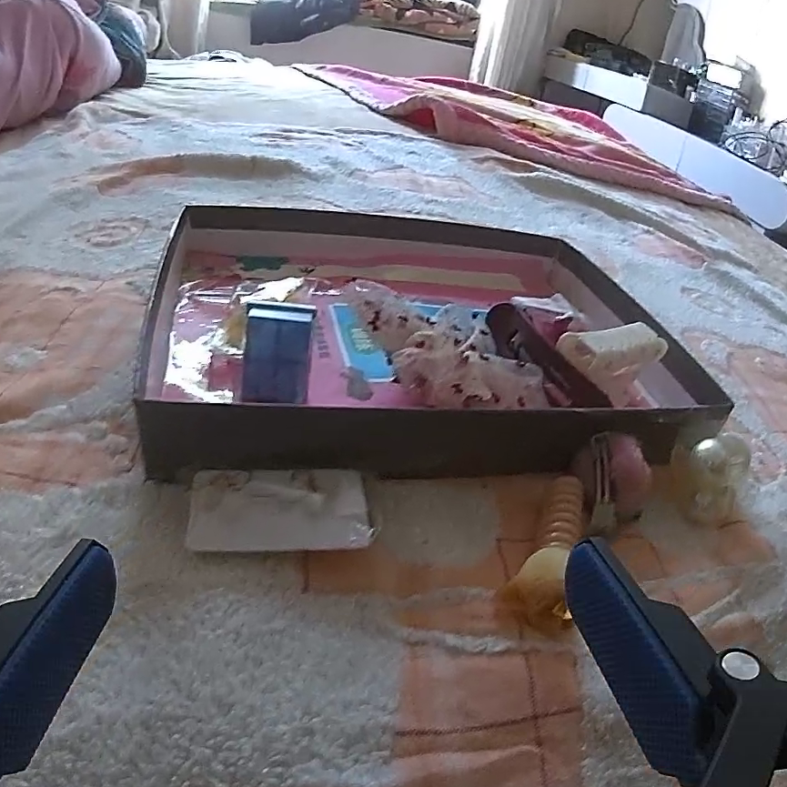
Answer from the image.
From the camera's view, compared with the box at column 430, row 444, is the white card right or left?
Left.
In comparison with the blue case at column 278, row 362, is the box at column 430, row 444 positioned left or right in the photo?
Right.
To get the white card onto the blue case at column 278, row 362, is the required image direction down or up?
Up.
